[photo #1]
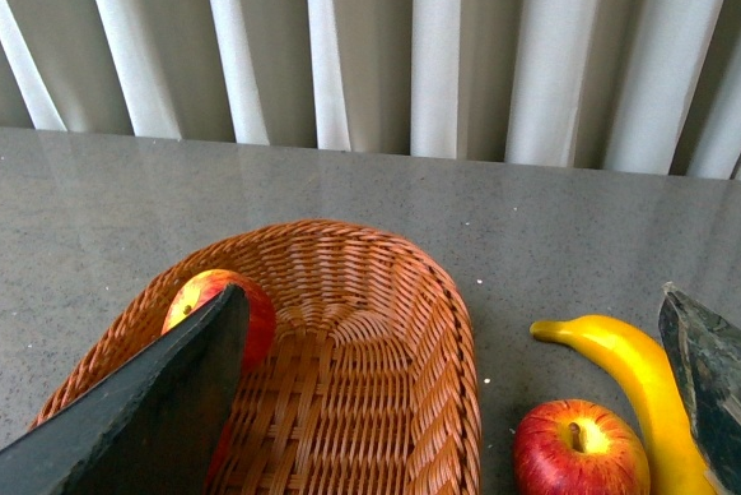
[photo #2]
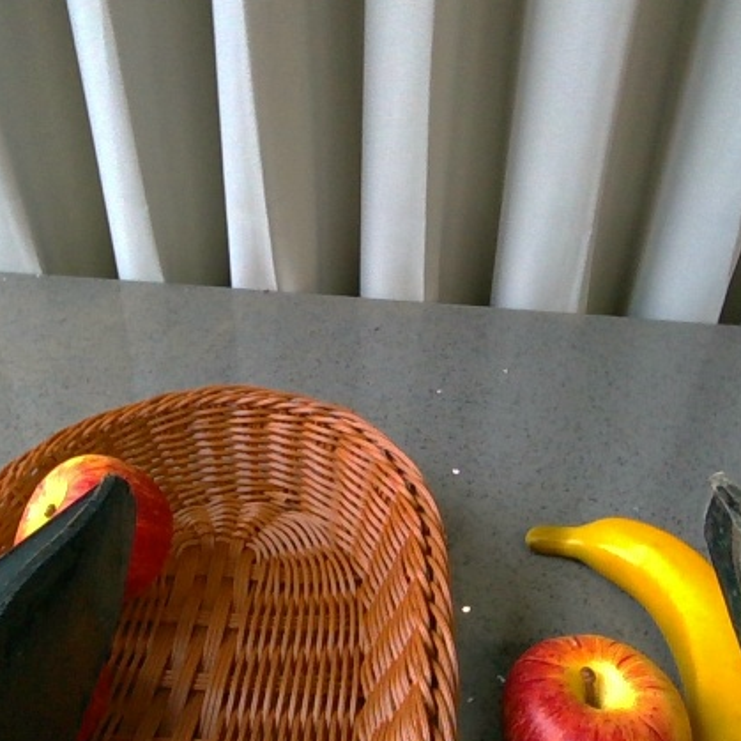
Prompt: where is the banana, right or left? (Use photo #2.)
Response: right

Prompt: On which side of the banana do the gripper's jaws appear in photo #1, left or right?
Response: left

